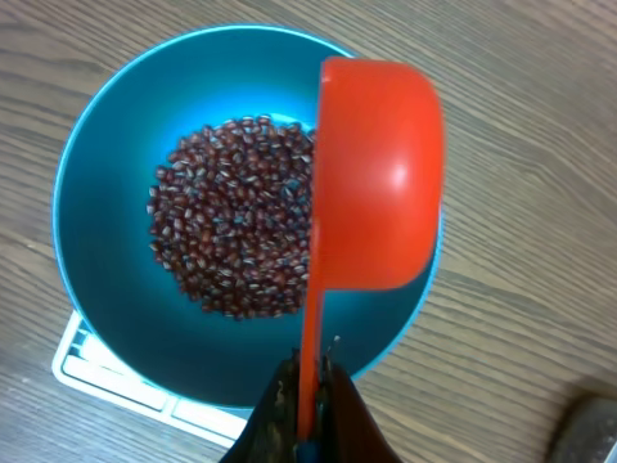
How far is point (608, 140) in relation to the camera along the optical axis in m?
0.30

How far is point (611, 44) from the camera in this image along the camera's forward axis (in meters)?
0.30

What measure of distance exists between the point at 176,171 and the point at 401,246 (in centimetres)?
16.9

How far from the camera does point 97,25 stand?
26.6 cm

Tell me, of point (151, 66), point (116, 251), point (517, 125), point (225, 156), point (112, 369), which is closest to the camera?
point (151, 66)

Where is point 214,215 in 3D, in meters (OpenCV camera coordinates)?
(-0.051, -0.009, 0.231)

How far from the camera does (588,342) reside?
1.018 feet

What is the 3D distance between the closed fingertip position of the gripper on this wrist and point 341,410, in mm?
27

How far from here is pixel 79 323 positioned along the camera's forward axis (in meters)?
0.26

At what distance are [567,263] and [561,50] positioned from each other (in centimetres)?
15.6

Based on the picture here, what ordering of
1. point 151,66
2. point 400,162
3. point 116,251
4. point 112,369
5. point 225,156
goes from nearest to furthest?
point 400,162 < point 151,66 < point 116,251 < point 225,156 < point 112,369

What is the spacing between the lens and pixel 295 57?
19.1cm

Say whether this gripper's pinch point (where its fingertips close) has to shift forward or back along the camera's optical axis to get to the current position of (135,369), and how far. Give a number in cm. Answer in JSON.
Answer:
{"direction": "forward", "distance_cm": 8.4}

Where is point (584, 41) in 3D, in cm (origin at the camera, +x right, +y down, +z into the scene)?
(20.3, -14.0, 29.7)

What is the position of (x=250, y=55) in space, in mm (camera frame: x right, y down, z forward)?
(-27, -81, 193)

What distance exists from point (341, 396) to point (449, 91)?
0.27 metres

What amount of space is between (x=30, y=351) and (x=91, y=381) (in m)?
0.05

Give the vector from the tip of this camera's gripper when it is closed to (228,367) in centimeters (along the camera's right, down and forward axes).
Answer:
(-4.3, 3.3, 11.5)

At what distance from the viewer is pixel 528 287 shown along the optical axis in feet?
0.99

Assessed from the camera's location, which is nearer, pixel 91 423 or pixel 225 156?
pixel 225 156

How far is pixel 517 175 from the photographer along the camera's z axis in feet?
0.98

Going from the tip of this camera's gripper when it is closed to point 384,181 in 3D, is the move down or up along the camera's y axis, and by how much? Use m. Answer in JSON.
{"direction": "up", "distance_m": 0.045}

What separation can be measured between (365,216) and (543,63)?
11.17 inches

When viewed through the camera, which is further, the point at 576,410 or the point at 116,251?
the point at 576,410

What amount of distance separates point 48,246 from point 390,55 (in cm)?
25.9

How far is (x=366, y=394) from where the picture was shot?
29.6 centimetres

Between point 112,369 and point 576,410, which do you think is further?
point 576,410
